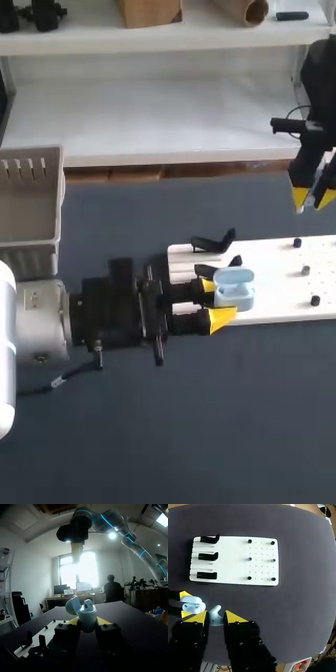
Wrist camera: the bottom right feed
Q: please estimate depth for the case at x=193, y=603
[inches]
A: I'd say 8.0 inches.
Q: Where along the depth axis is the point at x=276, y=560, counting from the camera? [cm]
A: Its depth is about 35.2 centimetres.
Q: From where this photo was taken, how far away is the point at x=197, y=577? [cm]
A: 29.7 centimetres or so.
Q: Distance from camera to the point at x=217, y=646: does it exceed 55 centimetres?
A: no
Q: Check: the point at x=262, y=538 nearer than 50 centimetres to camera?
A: yes
